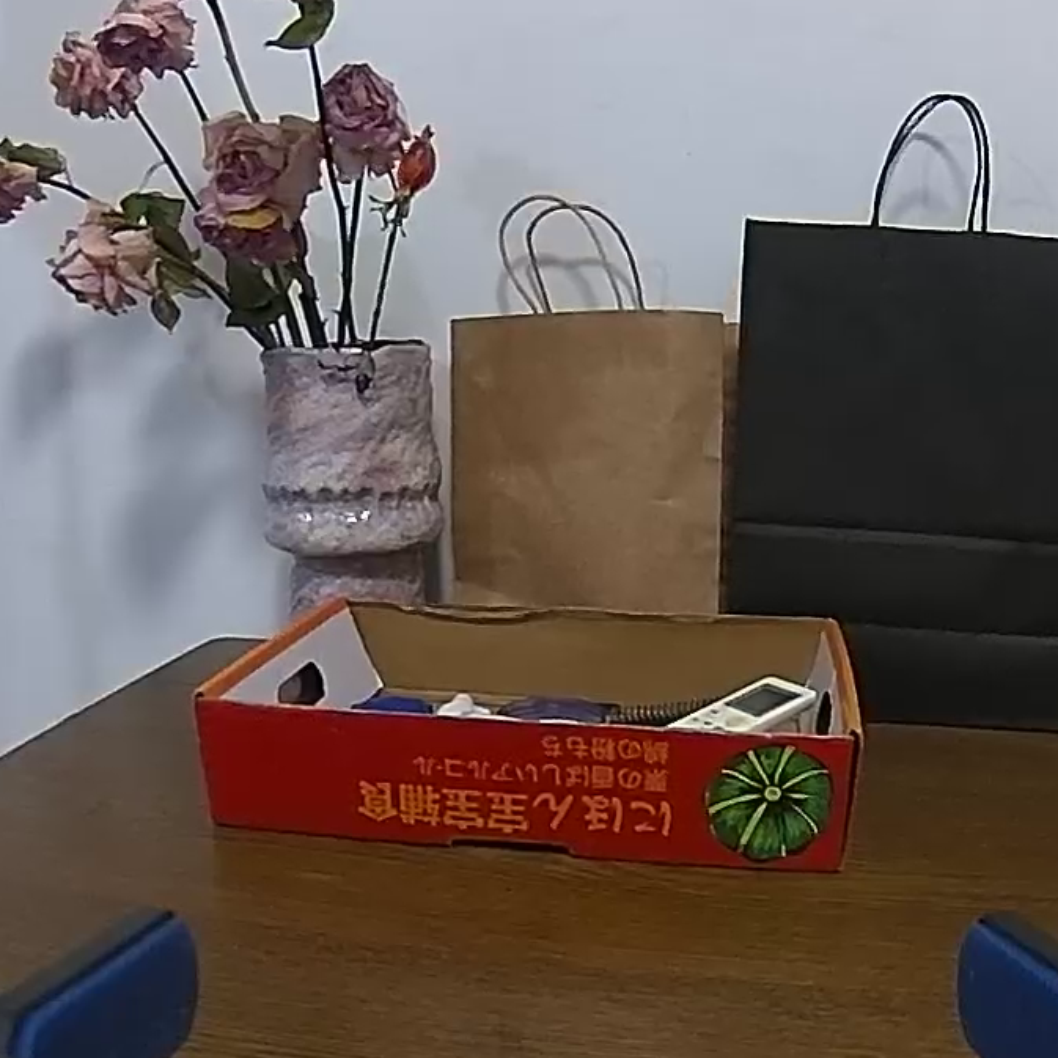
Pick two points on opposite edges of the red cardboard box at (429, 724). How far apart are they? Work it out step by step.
True size ≈ 32.3 cm
Opposite edges: (196, 712), (857, 747)
Size in the image = √((857 - 196)² + (747 - 712)²) = 662 px
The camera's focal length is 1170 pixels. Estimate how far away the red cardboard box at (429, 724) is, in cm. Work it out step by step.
Depth = focal length · true size / size in the image = 1170 · 32.3 / 662 = 57.1 cm
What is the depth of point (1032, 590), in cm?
72.1
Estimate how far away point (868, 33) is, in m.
0.752
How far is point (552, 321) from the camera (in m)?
0.810
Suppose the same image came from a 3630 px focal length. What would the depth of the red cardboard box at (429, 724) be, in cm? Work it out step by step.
Depth = focal length · true size / size in the image = 3630 · 32.3 / 662 = 177.1 cm
